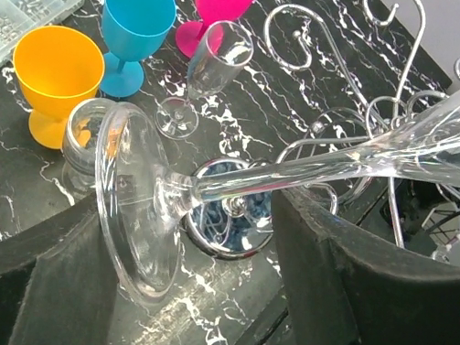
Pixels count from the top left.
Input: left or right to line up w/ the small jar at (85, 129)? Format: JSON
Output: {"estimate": "left"}
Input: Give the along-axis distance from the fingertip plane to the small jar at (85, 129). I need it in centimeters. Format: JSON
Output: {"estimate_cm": 16.3}
